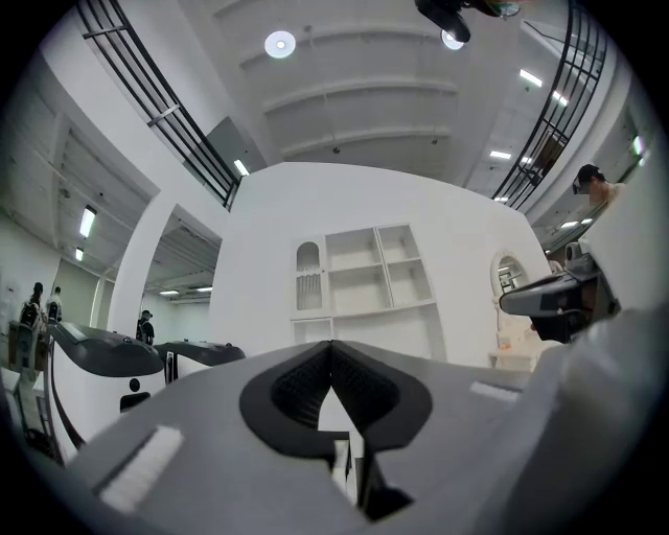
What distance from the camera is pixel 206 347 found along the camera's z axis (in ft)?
2.645

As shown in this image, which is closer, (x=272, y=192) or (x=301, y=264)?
(x=301, y=264)

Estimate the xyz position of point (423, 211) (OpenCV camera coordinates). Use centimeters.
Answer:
(93.9, -54.7, 142.6)

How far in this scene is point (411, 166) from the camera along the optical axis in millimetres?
4612

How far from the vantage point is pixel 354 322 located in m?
1.183

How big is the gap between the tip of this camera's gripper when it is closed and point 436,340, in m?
1.170

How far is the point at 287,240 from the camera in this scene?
160.0 cm

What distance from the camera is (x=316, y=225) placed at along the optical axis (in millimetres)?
1606

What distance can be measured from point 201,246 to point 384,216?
2.912 m

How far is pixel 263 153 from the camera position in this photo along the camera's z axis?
11.049 feet

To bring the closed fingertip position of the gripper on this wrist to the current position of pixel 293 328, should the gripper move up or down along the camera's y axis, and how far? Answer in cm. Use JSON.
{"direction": "down", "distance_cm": 37.5}

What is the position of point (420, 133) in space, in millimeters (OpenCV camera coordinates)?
(2805, -4165, 3696)

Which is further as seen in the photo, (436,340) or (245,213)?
(245,213)

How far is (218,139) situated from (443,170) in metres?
7.034

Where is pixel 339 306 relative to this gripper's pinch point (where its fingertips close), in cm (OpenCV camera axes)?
(5.3, 28.3, 113.7)

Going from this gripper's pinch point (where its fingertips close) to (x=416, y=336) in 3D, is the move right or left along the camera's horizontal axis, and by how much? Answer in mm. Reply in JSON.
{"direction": "right", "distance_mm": 634}

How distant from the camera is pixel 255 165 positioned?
3.523 meters

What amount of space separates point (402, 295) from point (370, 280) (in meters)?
0.288

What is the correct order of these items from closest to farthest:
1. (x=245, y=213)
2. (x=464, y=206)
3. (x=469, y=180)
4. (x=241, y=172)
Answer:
(x=464, y=206), (x=245, y=213), (x=241, y=172), (x=469, y=180)

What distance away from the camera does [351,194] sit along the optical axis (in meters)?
1.692

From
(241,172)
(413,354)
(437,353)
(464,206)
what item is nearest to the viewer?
(437,353)

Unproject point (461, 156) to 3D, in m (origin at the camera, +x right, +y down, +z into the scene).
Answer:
(4.534, -3.816, 3.902)

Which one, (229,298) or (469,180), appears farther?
(469,180)

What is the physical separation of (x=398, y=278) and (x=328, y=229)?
81.2 centimetres

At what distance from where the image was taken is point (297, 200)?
1.821 meters

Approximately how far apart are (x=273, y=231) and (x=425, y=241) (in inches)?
61.72

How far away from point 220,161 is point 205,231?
1379mm
